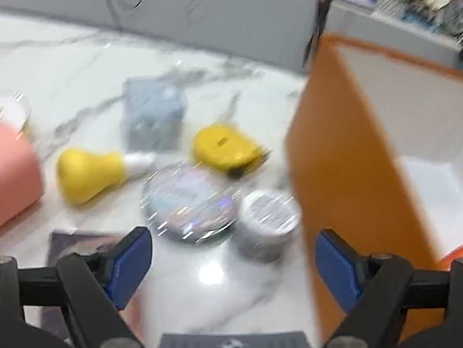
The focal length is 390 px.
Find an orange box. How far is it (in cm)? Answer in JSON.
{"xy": [334, 158], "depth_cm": 25.4}
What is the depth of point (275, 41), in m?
1.378
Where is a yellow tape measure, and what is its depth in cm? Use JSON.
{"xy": [223, 148], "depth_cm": 32.1}
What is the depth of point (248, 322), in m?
0.226
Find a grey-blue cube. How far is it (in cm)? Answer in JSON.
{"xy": [154, 114], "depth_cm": 30.7}
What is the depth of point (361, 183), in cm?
21.1
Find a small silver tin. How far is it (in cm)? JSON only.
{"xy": [267, 223], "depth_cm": 25.0}
